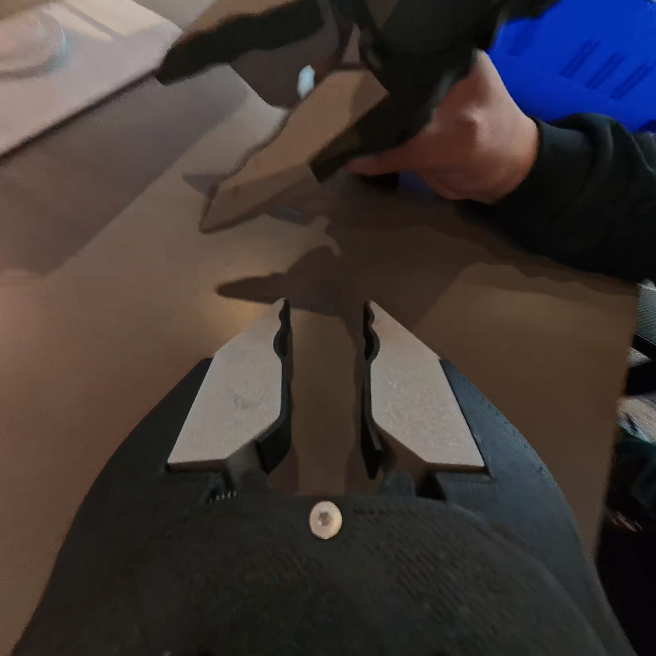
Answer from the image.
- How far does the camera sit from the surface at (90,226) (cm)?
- The camera is 16.8 cm from the surface at (90,226).
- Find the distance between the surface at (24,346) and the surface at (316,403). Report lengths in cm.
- Just about 15.1 cm.
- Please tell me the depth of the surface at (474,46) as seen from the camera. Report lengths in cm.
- The surface at (474,46) sits about 10.1 cm away.
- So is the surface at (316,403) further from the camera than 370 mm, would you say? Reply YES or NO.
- NO
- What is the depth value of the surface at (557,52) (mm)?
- About 220 mm from the camera.
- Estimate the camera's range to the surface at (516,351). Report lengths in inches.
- The surface at (516,351) sits about 7.4 in away.
